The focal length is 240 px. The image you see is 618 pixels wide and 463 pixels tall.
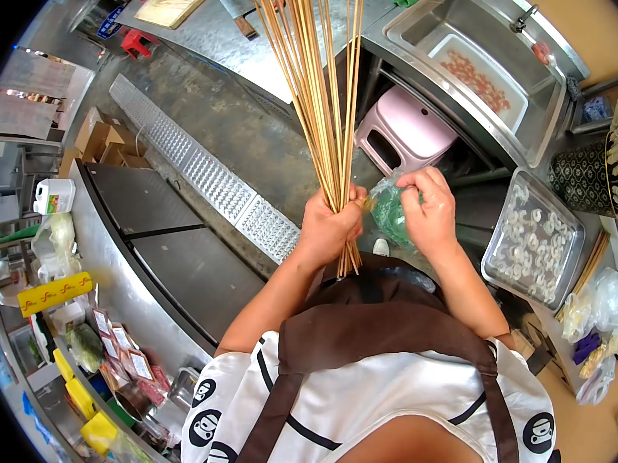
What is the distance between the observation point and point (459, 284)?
0.861 ft

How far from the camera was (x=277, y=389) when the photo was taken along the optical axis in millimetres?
182

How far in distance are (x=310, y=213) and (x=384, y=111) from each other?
0.67 m

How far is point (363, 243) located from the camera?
132.0cm

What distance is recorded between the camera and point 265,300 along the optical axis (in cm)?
30.9

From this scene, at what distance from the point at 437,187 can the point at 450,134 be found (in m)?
0.68

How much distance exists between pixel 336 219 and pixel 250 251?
119.3cm

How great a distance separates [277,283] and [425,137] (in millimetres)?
752

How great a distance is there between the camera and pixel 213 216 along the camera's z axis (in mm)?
1423

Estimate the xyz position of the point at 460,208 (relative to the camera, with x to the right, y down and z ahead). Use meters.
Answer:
(0.578, -0.090, 0.780)

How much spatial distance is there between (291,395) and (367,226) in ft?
3.84

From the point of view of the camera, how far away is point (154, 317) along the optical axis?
2.038 feet

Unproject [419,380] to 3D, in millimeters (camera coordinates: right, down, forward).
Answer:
(98, 137, 169)

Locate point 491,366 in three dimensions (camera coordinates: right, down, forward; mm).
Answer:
(194, 149, 169)

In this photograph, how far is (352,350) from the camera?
20.1cm

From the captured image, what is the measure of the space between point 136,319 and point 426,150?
1208 mm

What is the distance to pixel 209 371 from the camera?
0.817 ft

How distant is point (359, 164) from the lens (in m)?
1.26
